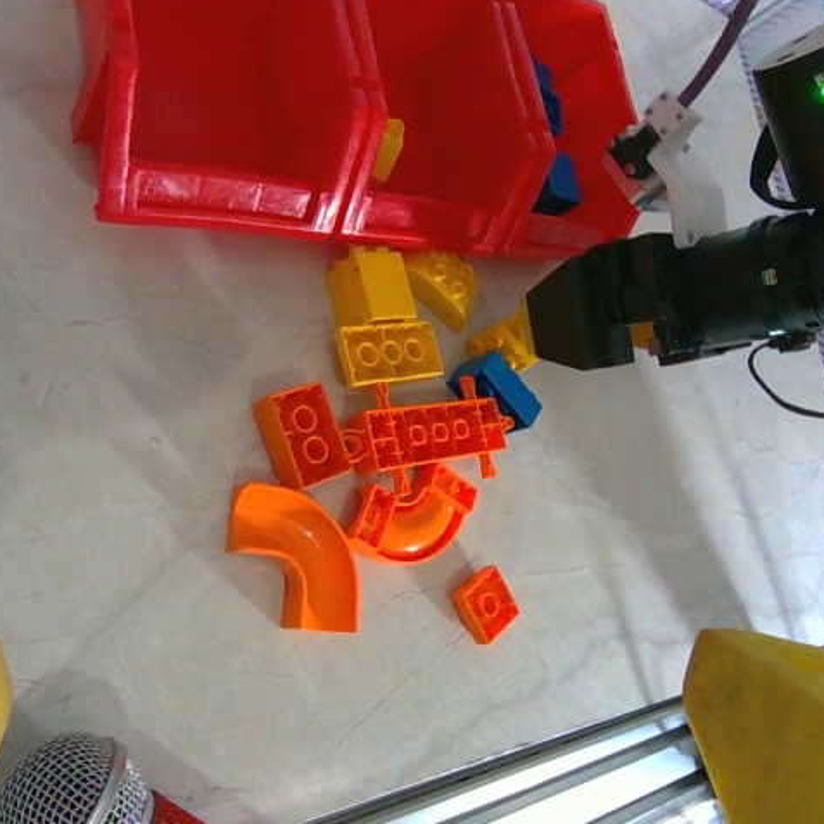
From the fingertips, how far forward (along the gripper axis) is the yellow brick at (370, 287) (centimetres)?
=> 28.5 cm
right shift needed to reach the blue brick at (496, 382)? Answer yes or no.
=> Yes
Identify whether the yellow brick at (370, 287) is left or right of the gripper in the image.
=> Right
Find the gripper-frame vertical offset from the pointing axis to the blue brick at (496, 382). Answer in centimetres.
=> Down 8.6 cm
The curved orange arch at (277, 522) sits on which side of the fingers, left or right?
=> Left
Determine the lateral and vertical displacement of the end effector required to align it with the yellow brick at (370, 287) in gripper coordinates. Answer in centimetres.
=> Right 1.7 cm, then down 2.6 cm
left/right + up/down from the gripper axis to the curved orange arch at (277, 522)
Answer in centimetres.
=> Left 2.9 cm, then down 11.4 cm
